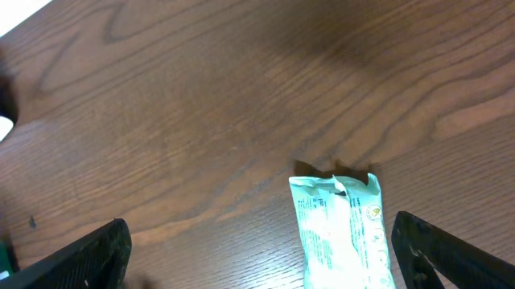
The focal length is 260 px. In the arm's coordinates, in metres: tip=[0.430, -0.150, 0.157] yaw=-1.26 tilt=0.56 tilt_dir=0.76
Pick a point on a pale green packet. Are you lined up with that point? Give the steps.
Pale green packet: pixel (339, 204)
Spot straight below the gripper: (297, 193)
Offset right in the picture ≈ 0.035 m
Offset up in the picture ≈ -0.008 m
Picture right, in the arm's axes = (cos(yaw), sin(yaw)) = (cos(-1.26), sin(-1.26)) = (0.306, -0.952)
Picture up, in the arm's axes = (-sin(yaw), cos(yaw)) = (0.952, 0.306)
Move = offset right · picture right + offset up · picture up = 0.035 · (0.306, -0.952) + (-0.008) · (0.952, 0.306) = (0.003, -0.036) m
New position = tip + move = (0.430, -0.150) + (0.003, -0.036) = (0.433, -0.186) m
Length of the move = √(0.003² + (-0.036)²) = 0.036 m
Lined up (within 0.02 m)? 0.036 ≥ 0.02, so no
